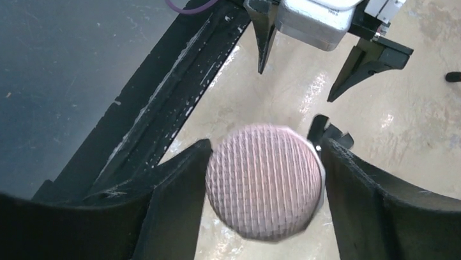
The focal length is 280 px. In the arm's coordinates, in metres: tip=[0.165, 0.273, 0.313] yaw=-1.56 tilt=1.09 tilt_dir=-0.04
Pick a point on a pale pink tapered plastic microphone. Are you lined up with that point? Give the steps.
Pale pink tapered plastic microphone: pixel (265, 172)
Spot straight below the gripper: (264, 159)
Gap right in the picture ≈ -0.001 m
Gap up in the picture ≈ -0.008 m
Picture right, in the arm's axes = (cos(yaw), sin(yaw)) = (cos(-1.56), sin(-1.56)) = (0.011, -1.000)
Picture up, in the arm's axes = (-sin(yaw), cos(yaw)) = (1.000, 0.011)
Move = gap right × picture right + gap up × picture up = -0.001 × (0.011, -1.000) + (-0.008) × (1.000, 0.011) = (-0.008, 0.001) m
Target = tip + move = (0.165, 0.273) + (-0.008, 0.001) = (0.157, 0.274) m
Distance to move = √((-0.008)² + 0.001²) = 0.008 m
Lined up (within 0.02 m)? 0.008 < 0.02, so yes
